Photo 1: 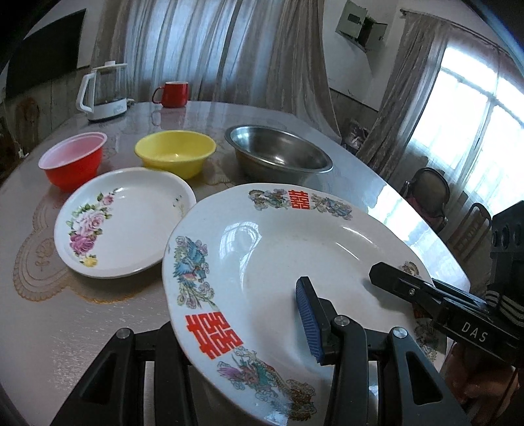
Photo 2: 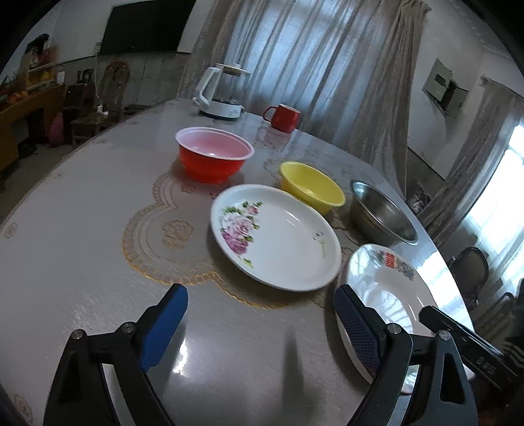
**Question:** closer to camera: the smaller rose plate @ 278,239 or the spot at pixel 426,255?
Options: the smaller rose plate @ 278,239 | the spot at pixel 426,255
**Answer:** the smaller rose plate @ 278,239

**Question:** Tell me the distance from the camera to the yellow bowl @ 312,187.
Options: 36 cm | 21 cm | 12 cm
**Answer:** 36 cm

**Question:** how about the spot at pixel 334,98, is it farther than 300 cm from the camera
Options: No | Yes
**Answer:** No

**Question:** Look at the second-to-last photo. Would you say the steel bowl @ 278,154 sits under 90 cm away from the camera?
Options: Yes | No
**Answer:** Yes

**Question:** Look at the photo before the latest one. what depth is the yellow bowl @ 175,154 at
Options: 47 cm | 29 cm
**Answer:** 29 cm

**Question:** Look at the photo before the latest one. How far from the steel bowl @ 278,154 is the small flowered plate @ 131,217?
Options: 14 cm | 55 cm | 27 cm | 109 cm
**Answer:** 27 cm

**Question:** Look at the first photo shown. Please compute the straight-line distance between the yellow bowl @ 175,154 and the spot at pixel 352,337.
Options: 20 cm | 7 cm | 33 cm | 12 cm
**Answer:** 33 cm

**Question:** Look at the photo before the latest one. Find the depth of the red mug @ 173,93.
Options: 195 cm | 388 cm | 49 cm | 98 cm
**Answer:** 49 cm

